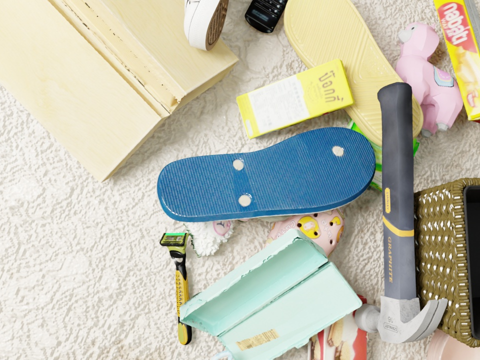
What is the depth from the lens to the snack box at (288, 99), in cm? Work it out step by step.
Edges: (241, 116), (348, 81)
Physical span across the view ≈ 14.9 cm
Span in the image = √((348 − 241)² + (116 − 81)²) = 113 px
Focal length ≈ 460 px
Distance from the camera = focal length × physical span ÷ span in the image = 460 × 14.9 ÷ 113 = 60.7 cm
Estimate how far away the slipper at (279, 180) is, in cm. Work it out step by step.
Edges: (160, 205), (375, 158)
Physical span across the view ≈ 28.4 cm
Span in the image = √((375 − 160)² + (205 − 158)²) = 220 px
Distance from the camera = focal length × physical span ÷ span in the image = 460 × 28.4 ÷ 220 = 59.4 cm
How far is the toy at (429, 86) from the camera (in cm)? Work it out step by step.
Edges: (407, 25), (448, 129)
Physical span across the view ≈ 16.6 cm
Span in the image = √((448 − 407)² + (129 − 25)²) = 112 px
Distance from the camera = focal length × physical span ÷ span in the image = 460 × 16.6 ÷ 112 = 68.2 cm
